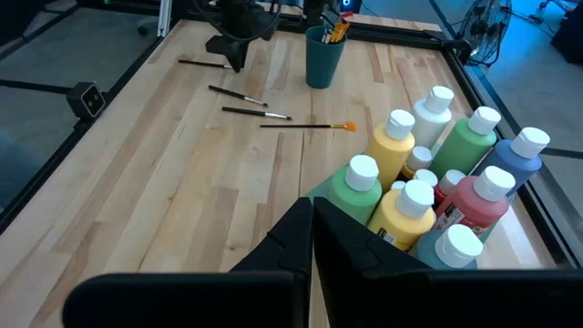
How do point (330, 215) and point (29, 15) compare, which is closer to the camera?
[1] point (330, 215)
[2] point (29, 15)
[1] point (330, 215)
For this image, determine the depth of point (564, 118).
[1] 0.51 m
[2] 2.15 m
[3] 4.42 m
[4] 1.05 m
[2] 2.15 m
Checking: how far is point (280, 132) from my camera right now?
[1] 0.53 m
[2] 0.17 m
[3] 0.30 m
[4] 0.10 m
[1] 0.53 m
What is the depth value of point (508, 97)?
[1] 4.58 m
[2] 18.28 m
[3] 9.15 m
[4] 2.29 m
[4] 2.29 m
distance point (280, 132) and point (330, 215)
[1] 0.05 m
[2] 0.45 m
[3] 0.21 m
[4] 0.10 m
[2] 0.45 m
